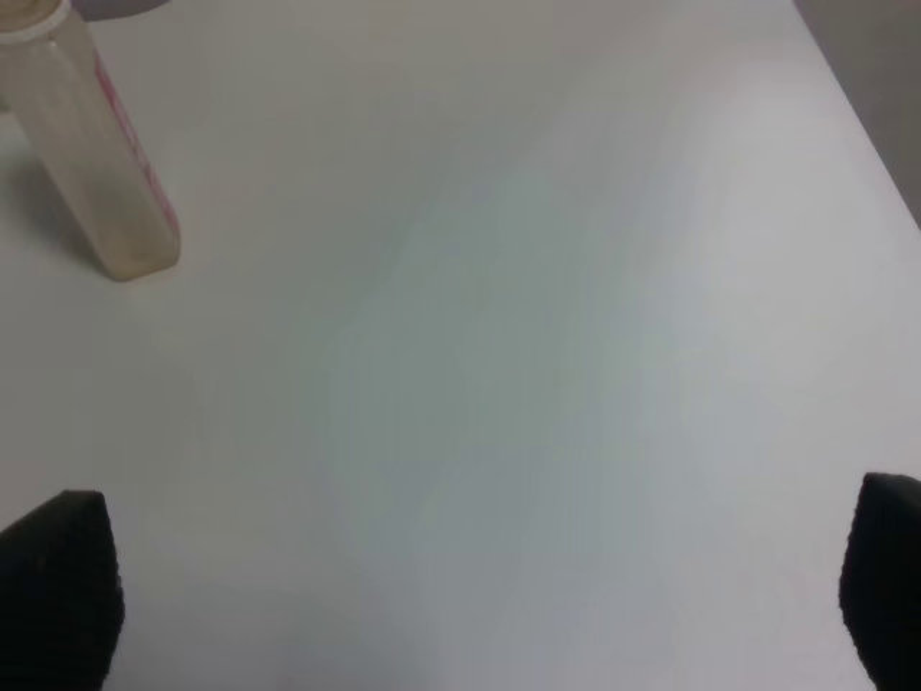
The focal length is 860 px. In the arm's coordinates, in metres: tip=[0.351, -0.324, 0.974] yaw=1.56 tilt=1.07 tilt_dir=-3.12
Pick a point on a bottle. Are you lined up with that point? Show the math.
Bottle: pixel (98, 159)
Where the gripper would land if lowered vertically: below the picture
Offset right in the picture: about -0.166 m
Offset up in the picture: about 0.250 m
Picture right, in the arm's axes = (cos(yaw), sin(yaw)) = (cos(1.56), sin(1.56)) = (0.011, 1.000)
Picture up, in the arm's axes = (-sin(yaw), cos(yaw)) = (-1.000, 0.011)
Move = offset right * picture right + offset up * picture up = -0.166 * (0.011, 1.000) + 0.250 * (-1.000, 0.011) = (-0.252, -0.163) m
Goal = tip + move = (0.351, -0.324) + (-0.252, -0.163) = (0.099, -0.487) m
Length of the move = sqrt((-0.252)^2 + (-0.163)^2) = 0.300 m
Lined up (within 0.02 m)? 0.300 >= 0.02, so no
